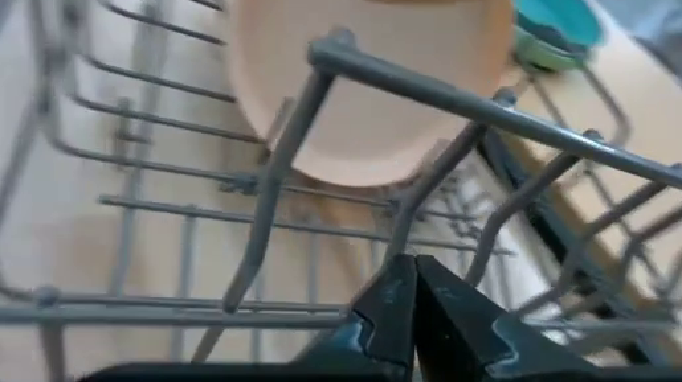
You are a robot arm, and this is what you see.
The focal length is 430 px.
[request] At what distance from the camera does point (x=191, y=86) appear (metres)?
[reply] Roughly 0.301 m from the viewpoint.
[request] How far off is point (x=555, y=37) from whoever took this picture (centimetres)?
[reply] 58.3 cm.
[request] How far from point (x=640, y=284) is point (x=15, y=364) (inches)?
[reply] My estimate is 18.8 in.
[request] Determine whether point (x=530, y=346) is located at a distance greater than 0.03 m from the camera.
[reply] yes
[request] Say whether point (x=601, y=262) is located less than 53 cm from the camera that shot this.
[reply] yes
